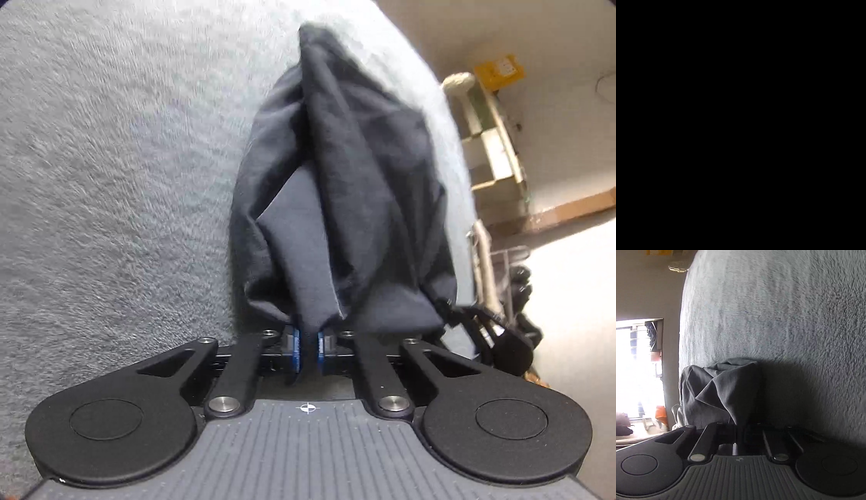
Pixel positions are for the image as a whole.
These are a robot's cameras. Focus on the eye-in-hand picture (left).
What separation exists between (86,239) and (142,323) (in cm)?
4.2

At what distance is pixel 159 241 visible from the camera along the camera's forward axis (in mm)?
116

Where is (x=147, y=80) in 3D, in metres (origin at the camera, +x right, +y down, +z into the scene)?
(-0.084, -0.091, 0.111)

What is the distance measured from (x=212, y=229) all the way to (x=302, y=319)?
2.39 inches

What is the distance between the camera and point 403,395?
0.216ft

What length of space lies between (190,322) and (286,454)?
8.9cm

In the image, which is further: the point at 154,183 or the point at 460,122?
the point at 460,122

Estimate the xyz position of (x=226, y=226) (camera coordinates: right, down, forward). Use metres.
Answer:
(-0.042, -0.015, 0.140)

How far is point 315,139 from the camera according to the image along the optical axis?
162 mm

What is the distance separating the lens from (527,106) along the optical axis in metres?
1.244

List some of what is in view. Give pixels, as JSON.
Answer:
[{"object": "dark garment", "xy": [339, 200]}, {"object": "carved cream bedpost", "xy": [462, 92]}]

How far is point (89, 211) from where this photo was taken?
9.1 centimetres

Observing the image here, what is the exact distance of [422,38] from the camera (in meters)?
1.092

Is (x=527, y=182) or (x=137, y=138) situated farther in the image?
(x=527, y=182)

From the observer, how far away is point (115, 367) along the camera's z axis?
94mm

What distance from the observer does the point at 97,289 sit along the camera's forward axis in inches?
3.65

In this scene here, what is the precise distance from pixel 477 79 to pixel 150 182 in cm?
159.6

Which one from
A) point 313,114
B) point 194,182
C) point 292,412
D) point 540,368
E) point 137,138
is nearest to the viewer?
point 292,412
